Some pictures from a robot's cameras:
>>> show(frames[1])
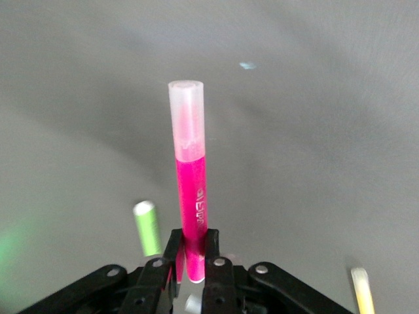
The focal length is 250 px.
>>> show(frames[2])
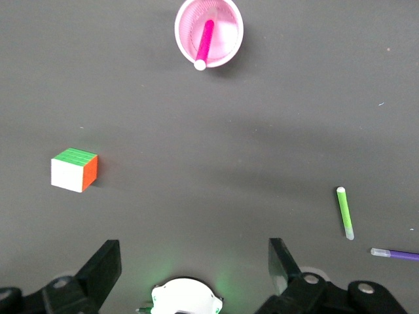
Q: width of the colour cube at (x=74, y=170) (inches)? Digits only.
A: 3.5
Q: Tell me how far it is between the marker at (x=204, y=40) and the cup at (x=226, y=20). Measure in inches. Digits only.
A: 3.7
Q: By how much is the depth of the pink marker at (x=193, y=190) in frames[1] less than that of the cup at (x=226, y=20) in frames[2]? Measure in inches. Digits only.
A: 10.6
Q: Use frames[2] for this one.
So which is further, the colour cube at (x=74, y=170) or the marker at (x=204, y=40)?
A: colour cube
